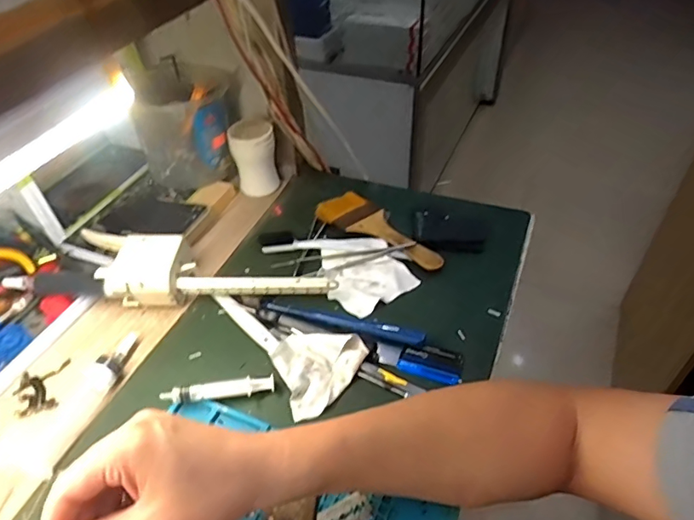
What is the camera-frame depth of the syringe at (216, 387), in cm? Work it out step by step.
Opposite edges: (160, 399), (274, 383)
Actual size parallel to the image plane ≈ 9.9 cm
Size in the image = √((274 - 160)² + (399 - 383)²) = 115 px
Focal length ≈ 500 px
Depth = focal length × actual size / size in the image = 500 × 9.9 / 115 = 43.0 cm
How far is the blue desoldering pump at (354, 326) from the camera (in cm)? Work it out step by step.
Opposite edges: (262, 304), (425, 340)
Actual size parallel to the image plane ≈ 16.0 cm
Size in the image = √((425 - 262)² + (340 - 304)²) = 167 px
Depth = focal length × actual size / size in the image = 500 × 16.0 / 167 = 47.9 cm
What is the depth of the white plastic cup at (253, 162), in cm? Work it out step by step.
Opposite edges: (247, 119), (261, 197)
Actual size parallel to the image plane ≈ 10.0 cm
Size in the image = √((261 - 247)² + (197 - 119)²) = 79 px
Depth = focal length × actual size / size in the image = 500 × 10.0 / 79 = 63.3 cm
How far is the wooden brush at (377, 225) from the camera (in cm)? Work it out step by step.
Opposite edges: (317, 204), (444, 264)
Actual size parallel to the image plane ≈ 16.1 cm
Size in the image = √((444 - 317)² + (264 - 204)²) = 140 px
Depth = focal length × actual size / size in the image = 500 × 16.1 / 140 = 57.5 cm
